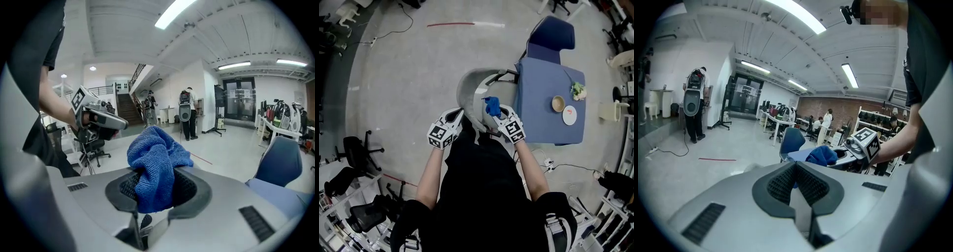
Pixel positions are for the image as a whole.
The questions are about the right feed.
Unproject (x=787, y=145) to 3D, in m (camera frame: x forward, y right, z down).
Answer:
(1.050, -0.124, 0.280)

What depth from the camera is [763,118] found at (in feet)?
11.997

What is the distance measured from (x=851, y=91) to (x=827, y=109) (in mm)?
1582

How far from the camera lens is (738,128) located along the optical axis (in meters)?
2.449

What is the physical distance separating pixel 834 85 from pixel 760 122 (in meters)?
4.098

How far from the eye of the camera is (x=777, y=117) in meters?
1.977

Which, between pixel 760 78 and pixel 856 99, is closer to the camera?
pixel 856 99

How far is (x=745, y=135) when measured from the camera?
2.155m

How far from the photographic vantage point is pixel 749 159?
1265mm

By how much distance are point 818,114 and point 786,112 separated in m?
2.984

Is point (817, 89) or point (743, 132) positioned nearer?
point (743, 132)

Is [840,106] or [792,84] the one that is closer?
[840,106]

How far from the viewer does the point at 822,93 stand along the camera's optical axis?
14.357 feet

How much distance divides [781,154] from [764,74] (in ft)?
13.831

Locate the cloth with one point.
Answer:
[822,156]

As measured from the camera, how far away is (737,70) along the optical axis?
2.867 metres

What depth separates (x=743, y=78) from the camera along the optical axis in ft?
11.666

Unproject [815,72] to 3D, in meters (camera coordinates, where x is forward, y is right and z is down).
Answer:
(2.635, 0.821, -2.202)
